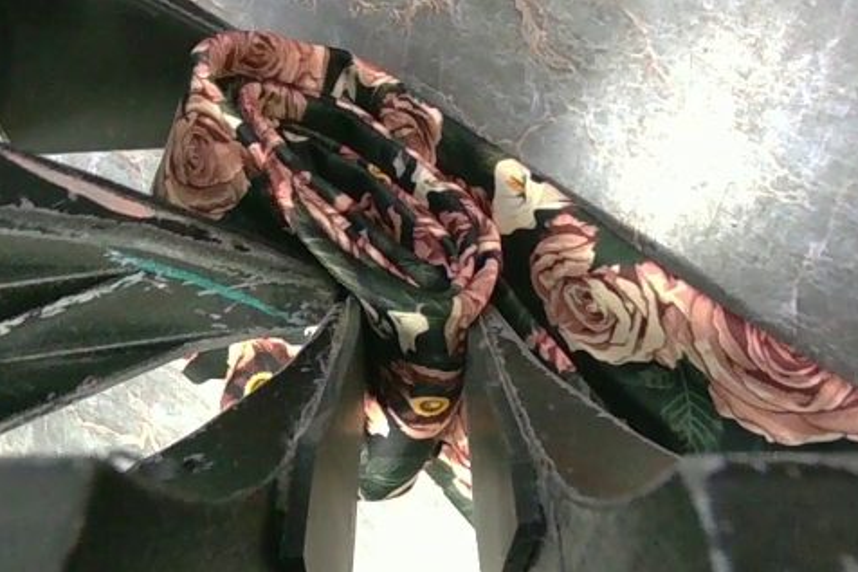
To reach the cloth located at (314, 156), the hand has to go left.
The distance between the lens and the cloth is fifteen centimetres.
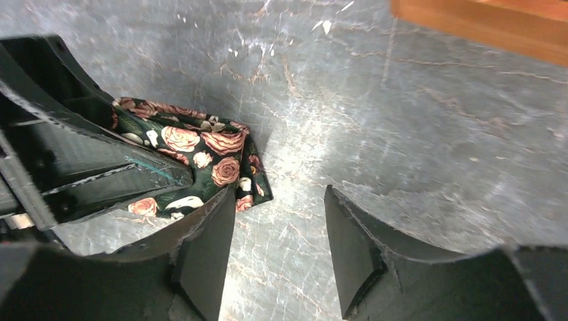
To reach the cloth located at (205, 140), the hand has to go left.
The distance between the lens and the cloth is eighteen centimetres.
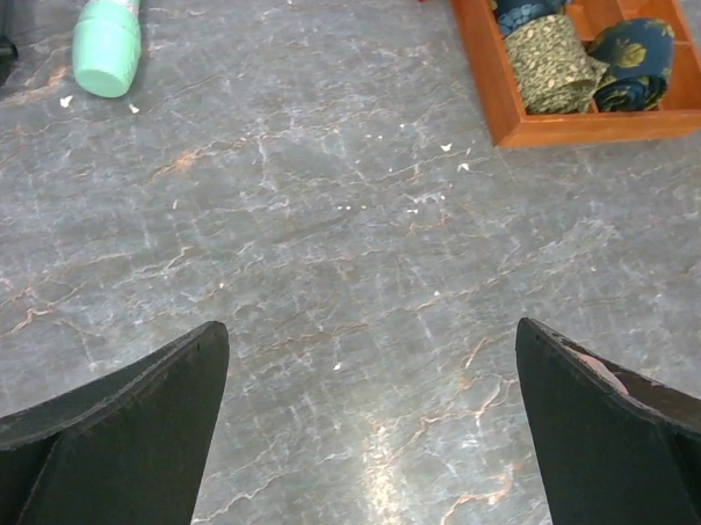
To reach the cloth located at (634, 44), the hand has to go right.
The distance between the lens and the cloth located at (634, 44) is forty-five centimetres.
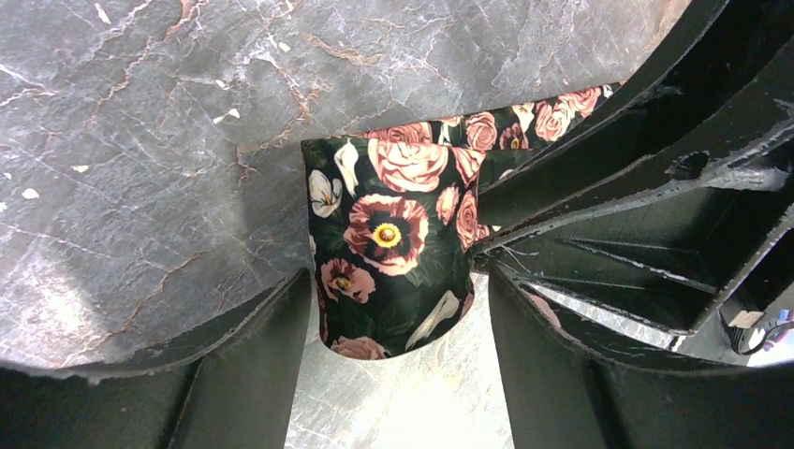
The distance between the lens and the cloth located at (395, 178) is eleven centimetres.
